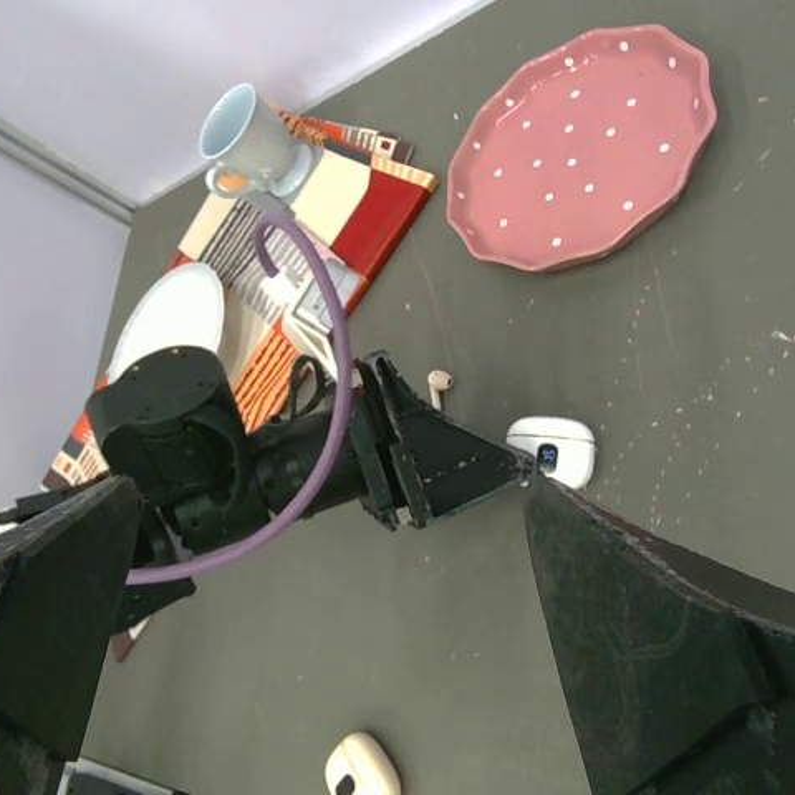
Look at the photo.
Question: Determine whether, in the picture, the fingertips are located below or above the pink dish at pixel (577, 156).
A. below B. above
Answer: A

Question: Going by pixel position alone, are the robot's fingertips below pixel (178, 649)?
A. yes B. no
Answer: B

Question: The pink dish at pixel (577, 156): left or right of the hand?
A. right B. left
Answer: A

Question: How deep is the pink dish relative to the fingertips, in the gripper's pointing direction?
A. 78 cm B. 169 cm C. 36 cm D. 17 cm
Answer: C

